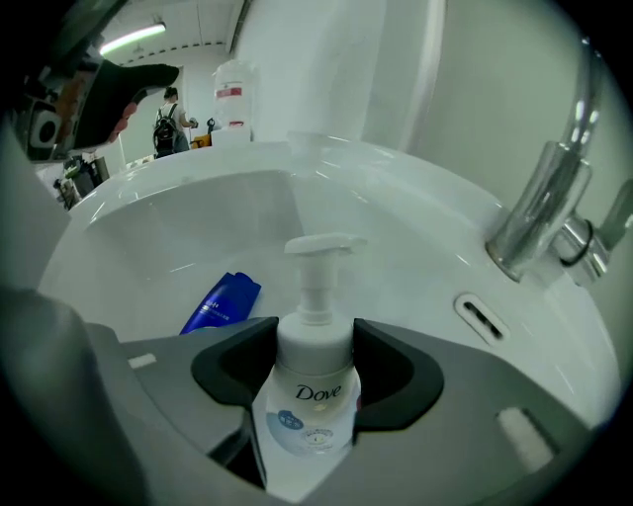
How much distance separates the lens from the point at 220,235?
0.198 m

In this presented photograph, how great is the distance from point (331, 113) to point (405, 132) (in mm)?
160

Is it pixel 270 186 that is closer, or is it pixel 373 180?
pixel 373 180

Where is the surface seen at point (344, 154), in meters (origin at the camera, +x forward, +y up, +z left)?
(0.233, 0.163, -0.045)

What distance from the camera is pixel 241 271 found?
0.202 m

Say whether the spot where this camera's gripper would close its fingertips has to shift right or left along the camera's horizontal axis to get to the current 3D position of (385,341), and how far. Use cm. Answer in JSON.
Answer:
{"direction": "right", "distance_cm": 3.9}

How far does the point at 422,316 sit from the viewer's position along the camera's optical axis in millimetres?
102

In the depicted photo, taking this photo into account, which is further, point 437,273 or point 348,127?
point 348,127

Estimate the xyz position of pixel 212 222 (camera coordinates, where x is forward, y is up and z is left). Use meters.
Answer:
(0.187, 0.036, 0.153)

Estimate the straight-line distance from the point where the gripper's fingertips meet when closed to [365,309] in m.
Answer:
0.073

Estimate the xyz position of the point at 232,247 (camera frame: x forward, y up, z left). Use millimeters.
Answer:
(212, 1, 133)

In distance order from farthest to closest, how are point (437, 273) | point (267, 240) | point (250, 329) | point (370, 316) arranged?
1. point (267, 240)
2. point (370, 316)
3. point (437, 273)
4. point (250, 329)

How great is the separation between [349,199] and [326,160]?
0.553 feet

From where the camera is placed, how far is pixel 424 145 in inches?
9.51

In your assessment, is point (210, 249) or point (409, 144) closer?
point (210, 249)

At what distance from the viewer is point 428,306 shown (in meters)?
0.098

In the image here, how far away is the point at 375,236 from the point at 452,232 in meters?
0.068

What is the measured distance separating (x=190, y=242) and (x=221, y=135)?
42.23 inches

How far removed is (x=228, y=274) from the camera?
0.557 feet

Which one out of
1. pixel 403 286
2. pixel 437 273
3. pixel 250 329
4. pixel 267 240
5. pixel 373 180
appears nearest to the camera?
pixel 250 329

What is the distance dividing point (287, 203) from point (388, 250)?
162mm

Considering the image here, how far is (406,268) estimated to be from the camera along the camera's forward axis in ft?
0.361

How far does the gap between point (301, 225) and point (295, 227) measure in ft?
0.048

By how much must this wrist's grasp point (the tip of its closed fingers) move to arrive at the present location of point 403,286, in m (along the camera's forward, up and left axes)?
(0.007, 0.021, -0.078)

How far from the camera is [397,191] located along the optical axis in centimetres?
15.5

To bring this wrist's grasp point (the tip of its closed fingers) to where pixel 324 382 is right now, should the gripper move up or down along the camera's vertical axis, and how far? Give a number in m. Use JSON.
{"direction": "down", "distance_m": 0.029}

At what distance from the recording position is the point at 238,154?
0.264m
